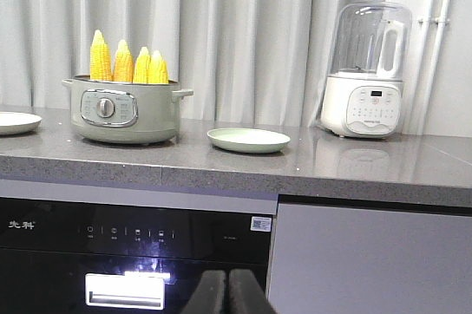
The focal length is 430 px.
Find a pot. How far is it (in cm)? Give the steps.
Pixel: (112, 112)
Edge pixels: (70, 107), (179, 114)
Span in pixels = √((179 − 70)² + (114 − 107)²) = 109 px
Physical span ≈ 23.6 cm
Depth = focal length × physical span / span in pixels = 430 × 23.6 / 109 = 93.1 cm
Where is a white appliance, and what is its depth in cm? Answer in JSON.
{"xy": [363, 95], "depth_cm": 119.5}
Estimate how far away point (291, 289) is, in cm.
91.5
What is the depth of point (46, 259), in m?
0.903
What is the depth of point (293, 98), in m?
1.406
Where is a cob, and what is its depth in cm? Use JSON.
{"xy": [123, 58], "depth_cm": 105.4}
